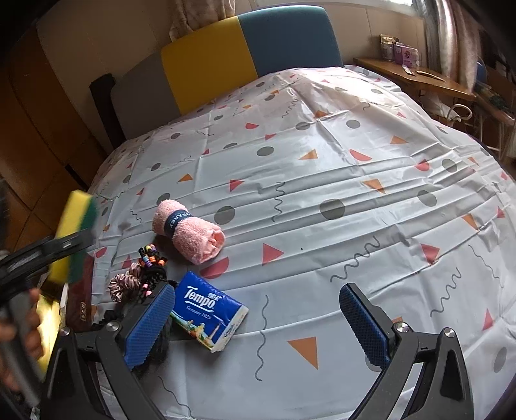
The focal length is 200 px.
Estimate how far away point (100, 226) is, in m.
0.358
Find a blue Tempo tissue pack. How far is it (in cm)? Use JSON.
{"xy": [210, 312], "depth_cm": 16.4}
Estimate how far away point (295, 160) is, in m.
0.290
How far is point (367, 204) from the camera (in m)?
0.212
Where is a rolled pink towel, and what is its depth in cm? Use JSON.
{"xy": [190, 231], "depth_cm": 21.3}
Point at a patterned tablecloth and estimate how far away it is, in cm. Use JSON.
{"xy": [322, 181], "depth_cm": 25.1}
